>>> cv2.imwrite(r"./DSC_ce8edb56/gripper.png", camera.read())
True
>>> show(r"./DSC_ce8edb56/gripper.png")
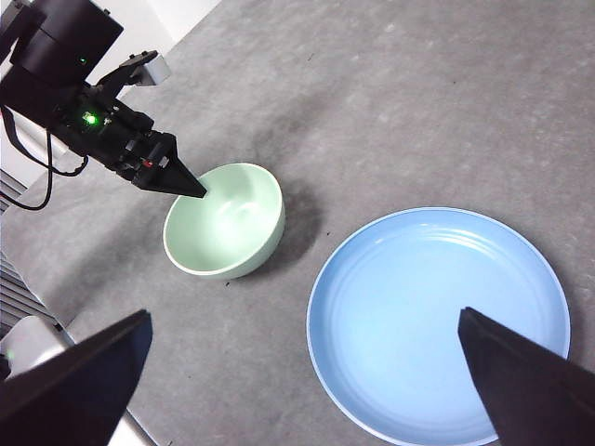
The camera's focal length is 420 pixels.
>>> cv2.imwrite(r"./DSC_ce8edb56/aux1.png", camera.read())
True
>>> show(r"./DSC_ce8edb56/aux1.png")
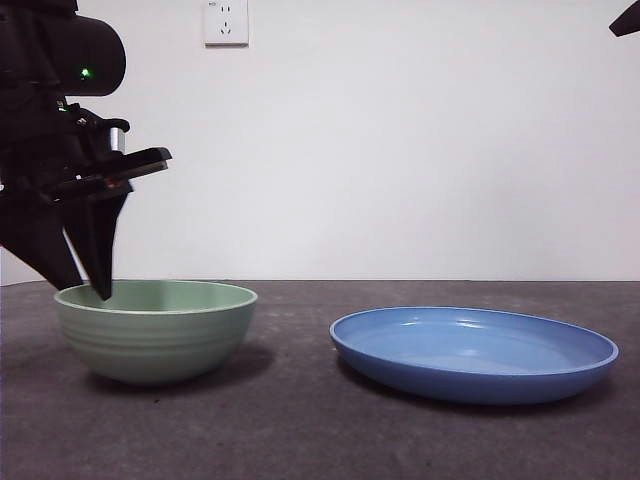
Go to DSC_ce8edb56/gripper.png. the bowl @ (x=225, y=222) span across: 0.134m.
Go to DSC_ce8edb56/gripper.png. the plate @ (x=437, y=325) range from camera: 0.347m.
